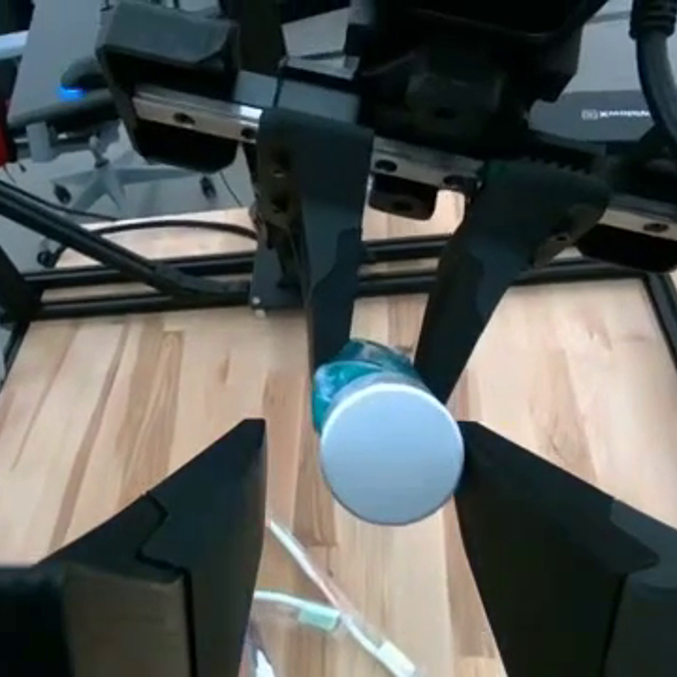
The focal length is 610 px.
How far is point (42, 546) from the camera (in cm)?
57.6
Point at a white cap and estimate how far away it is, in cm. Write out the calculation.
Pixel: (390, 442)
Edge pixels: (392, 384), (392, 523)
Apparent size = 523 - 384 = 139 px
Physical size ≈ 2.1 cm
Distance from the camera = focal length · physical size / apparent size = 610 · 2.1 / 139 = 9.2 cm
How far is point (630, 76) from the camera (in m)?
2.320
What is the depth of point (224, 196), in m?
2.176
